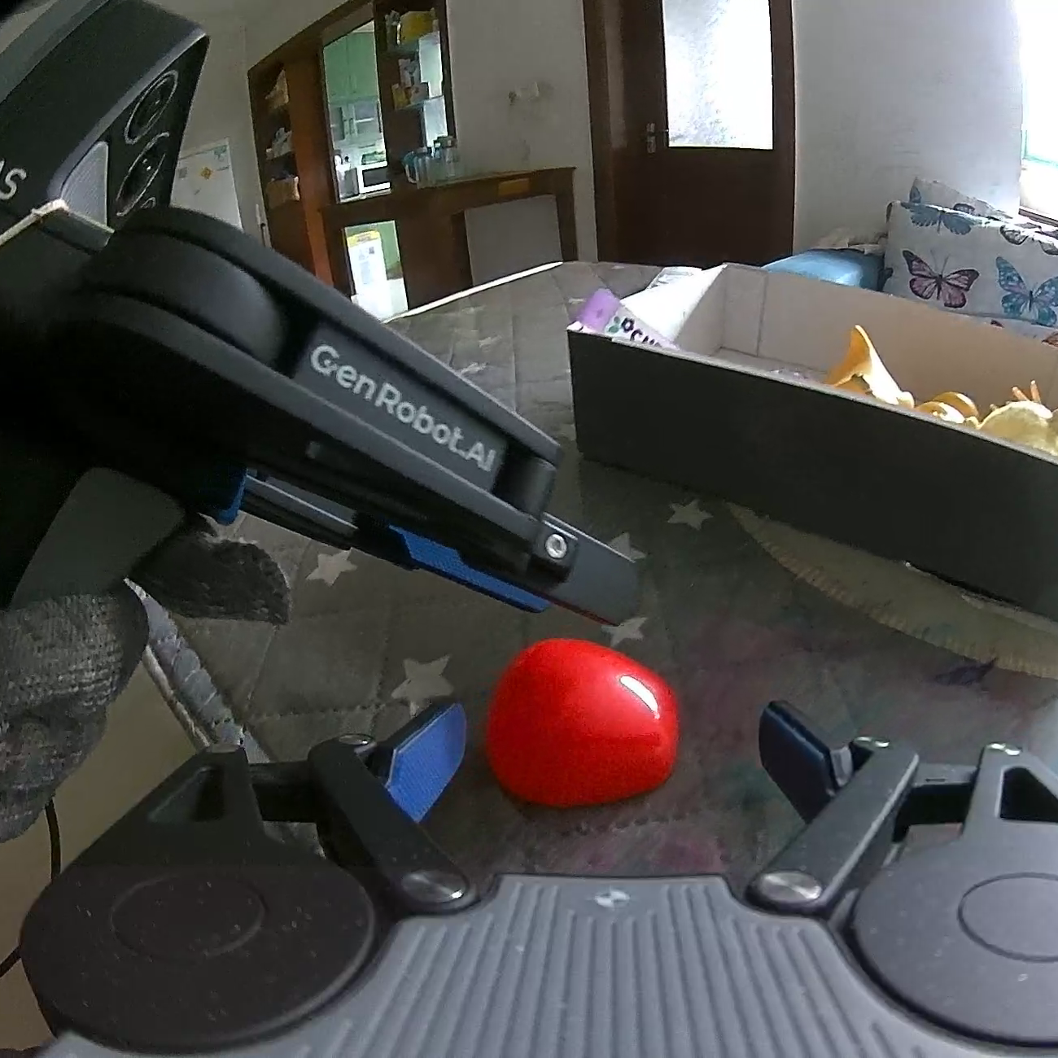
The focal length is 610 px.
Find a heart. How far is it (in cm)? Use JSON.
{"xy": [581, 725], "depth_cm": 15.4}
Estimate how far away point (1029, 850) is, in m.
0.052
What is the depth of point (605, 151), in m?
2.034
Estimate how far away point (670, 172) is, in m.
2.106
